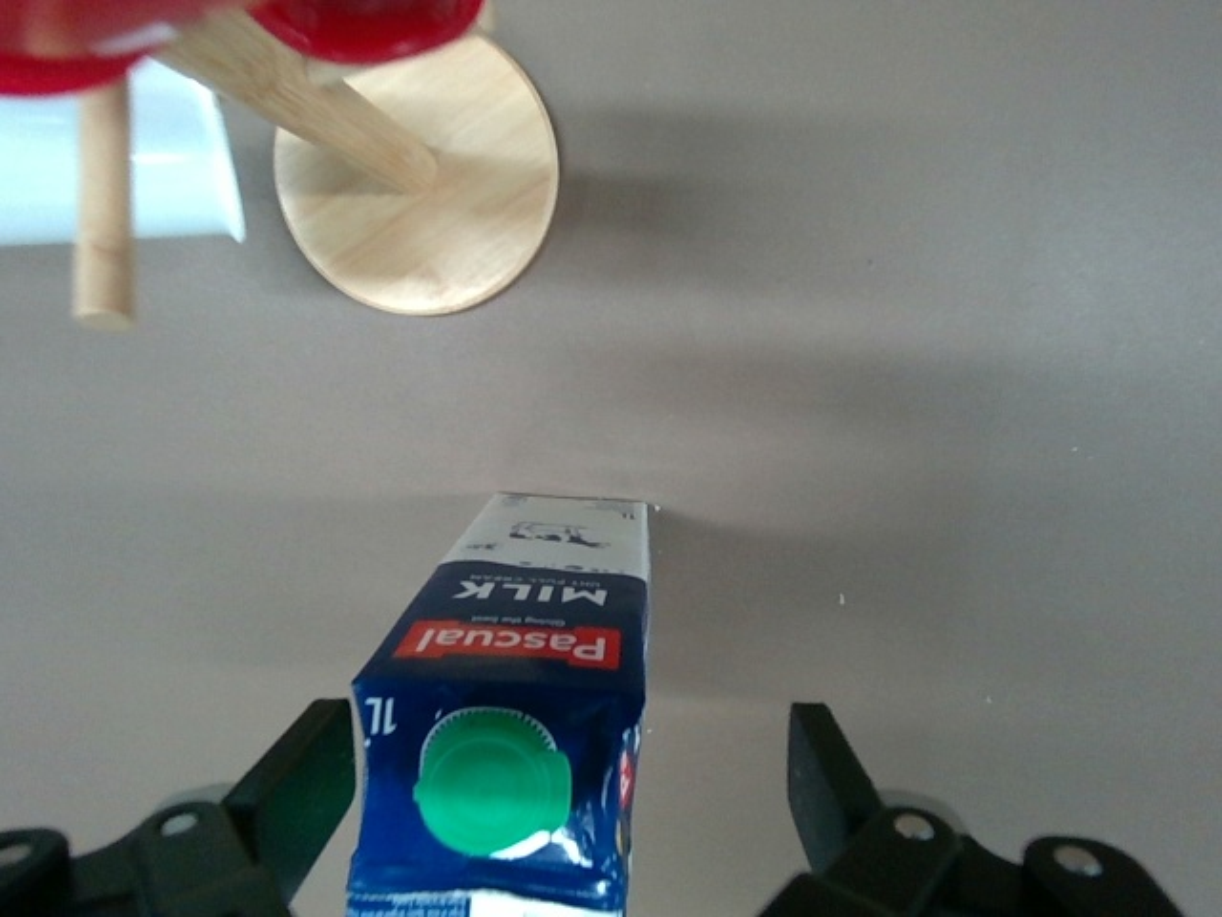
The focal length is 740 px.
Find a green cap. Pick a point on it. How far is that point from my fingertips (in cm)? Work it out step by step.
Where the fingertips would meet: pixel (570, 746), depth ≈ 16.4 cm
Green cap: pixel (493, 788), depth ≈ 16.7 cm
Forward = object depth - fingertip depth = 16.7 - 16.4 = 0.3 cm
Right of the fingertips ≈ -1.8 cm
Down from the fingertips ≈ 1.1 cm
Total distance = √(forward² + right² + down²) = √(0.3² + (-1.8)² + 1.1²) = 2.1 cm
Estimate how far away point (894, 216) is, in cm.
33.0
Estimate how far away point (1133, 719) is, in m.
0.376
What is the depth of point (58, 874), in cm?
9.8
